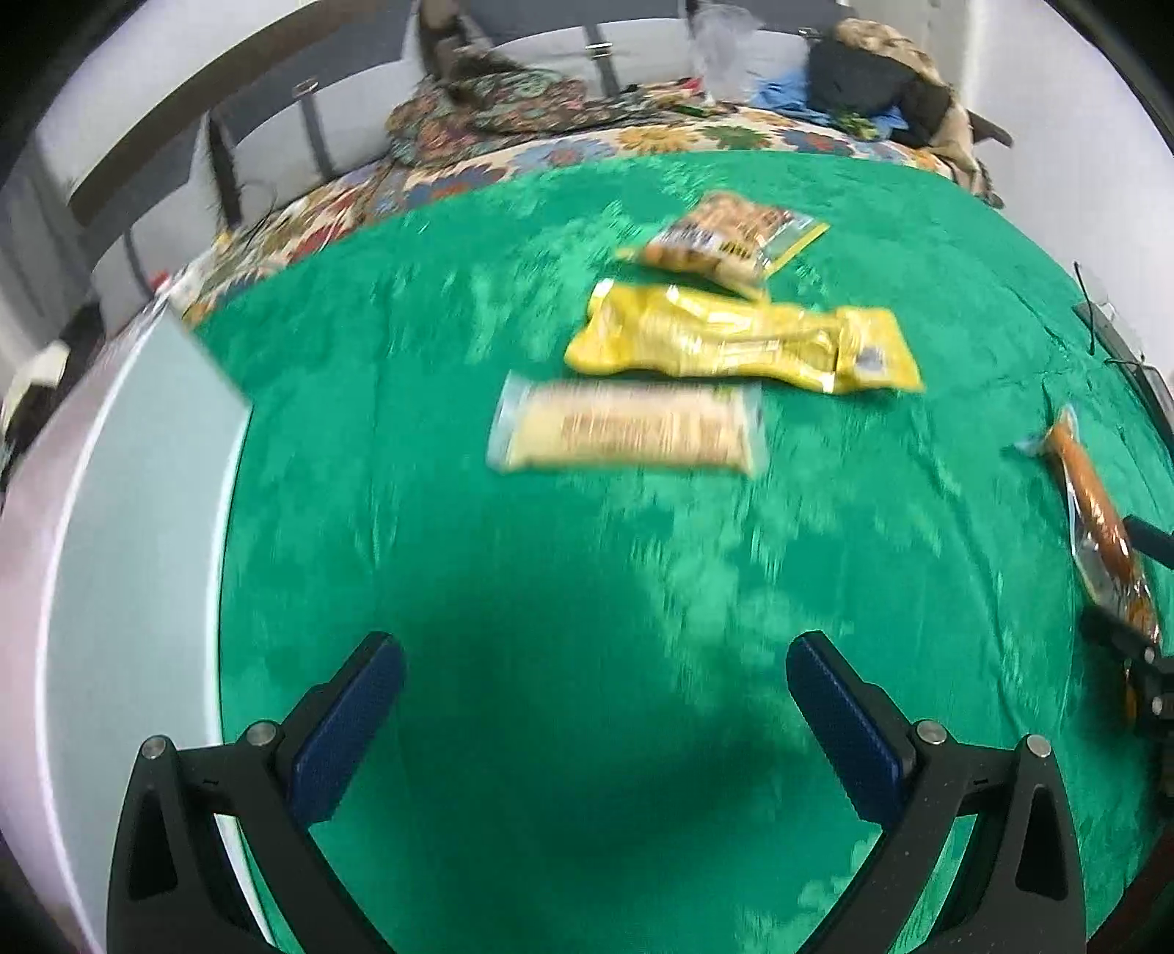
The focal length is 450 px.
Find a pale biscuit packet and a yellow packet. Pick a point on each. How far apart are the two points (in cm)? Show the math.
Pale biscuit packet: at (632, 434), depth ≈ 17.0 cm
Yellow packet: at (742, 346), depth ≈ 18.5 cm
Gap in the image plane ≈ 6.7 cm
Depth gap = 18.5 - 17.0 = 1.5 cm
Total distance = √(gap in the image plane² + depth gap²) = √(6.7² + 1.5²) = 6.9 cm
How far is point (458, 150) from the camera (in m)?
0.616
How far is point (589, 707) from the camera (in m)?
0.137
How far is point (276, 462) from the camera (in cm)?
20.5
